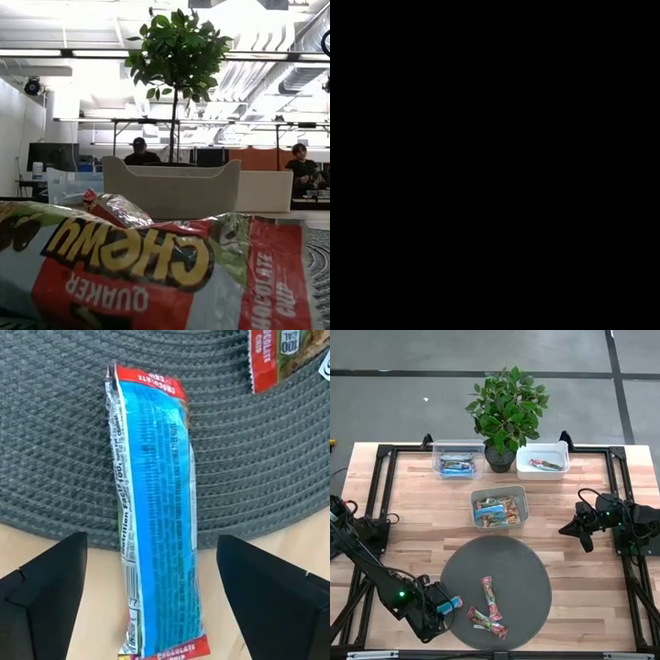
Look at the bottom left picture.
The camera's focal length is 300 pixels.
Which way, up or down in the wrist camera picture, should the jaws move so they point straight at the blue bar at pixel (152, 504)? Up.
